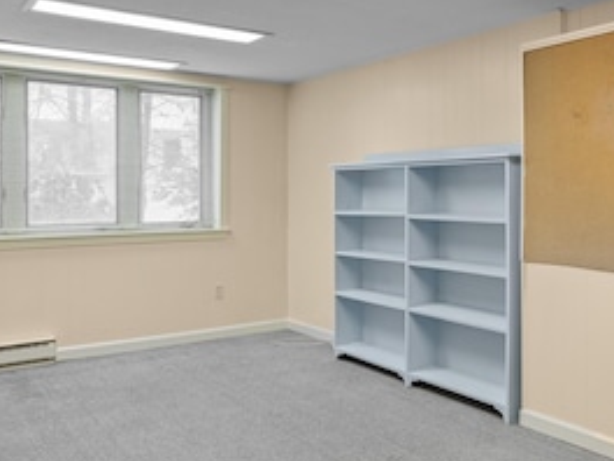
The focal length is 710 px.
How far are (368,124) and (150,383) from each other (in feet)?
8.51

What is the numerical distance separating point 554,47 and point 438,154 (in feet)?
4.25

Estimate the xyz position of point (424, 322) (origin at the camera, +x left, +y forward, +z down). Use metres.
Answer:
(-0.87, 5.15, 0.67)

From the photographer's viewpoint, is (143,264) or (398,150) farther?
(143,264)

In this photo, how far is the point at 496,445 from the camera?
3.75 m

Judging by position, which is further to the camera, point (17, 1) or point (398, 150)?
point (398, 150)

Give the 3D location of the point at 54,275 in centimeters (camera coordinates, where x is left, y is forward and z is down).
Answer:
(194, 626, 34)

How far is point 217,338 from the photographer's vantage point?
687 cm

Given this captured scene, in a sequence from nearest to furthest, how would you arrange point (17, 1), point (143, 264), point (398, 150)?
1. point (17, 1)
2. point (398, 150)
3. point (143, 264)

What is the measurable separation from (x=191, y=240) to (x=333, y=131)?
1.63m

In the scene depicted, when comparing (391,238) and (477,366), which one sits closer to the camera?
(477,366)

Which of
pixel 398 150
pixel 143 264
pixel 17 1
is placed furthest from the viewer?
pixel 143 264

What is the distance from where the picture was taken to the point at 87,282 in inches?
251

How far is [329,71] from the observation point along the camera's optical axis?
6.40 m

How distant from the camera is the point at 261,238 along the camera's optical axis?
23.5 ft

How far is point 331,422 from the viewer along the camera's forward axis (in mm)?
4303

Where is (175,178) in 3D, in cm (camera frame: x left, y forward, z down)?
(115, 691, -50)

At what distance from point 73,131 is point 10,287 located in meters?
1.35

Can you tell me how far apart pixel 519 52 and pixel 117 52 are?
10.3 ft

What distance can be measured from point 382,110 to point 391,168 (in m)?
0.52

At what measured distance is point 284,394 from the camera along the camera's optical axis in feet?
16.2

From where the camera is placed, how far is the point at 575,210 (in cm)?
358

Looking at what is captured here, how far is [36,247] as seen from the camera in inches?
243
